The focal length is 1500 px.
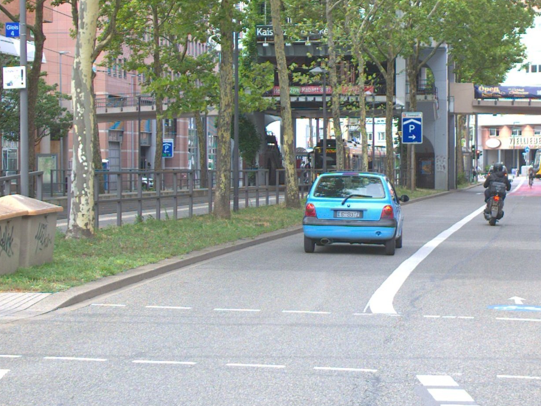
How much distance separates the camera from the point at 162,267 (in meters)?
20.0

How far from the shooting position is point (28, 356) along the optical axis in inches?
466

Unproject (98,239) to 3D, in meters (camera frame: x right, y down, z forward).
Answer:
(-2.67, 0.56, 23.40)

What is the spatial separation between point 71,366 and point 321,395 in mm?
2086

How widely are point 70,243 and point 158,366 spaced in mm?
10912

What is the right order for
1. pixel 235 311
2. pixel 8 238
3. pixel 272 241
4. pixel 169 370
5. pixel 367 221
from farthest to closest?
pixel 272 241
pixel 367 221
pixel 8 238
pixel 235 311
pixel 169 370

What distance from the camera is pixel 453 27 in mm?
77327

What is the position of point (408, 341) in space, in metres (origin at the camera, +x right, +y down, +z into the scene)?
(1.21, 1.21, 13.22)

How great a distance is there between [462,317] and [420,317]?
0.42 m

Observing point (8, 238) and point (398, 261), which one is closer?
point (8, 238)

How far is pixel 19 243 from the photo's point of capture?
17.7 meters

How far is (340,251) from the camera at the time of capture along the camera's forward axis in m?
25.7

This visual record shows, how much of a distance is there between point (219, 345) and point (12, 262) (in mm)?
5299

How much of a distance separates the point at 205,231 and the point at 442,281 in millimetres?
8831

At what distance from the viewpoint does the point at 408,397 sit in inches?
400

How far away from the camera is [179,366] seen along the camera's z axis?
11.4 m

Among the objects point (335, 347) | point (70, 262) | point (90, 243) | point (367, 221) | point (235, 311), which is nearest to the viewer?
point (335, 347)

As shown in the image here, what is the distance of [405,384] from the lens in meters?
10.7

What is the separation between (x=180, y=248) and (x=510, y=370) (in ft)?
40.2

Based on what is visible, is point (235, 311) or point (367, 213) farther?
point (367, 213)

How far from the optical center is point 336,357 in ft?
39.5

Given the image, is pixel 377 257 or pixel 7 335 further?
pixel 377 257

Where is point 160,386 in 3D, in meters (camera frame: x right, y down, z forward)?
(-0.75, 1.25, 10.27)
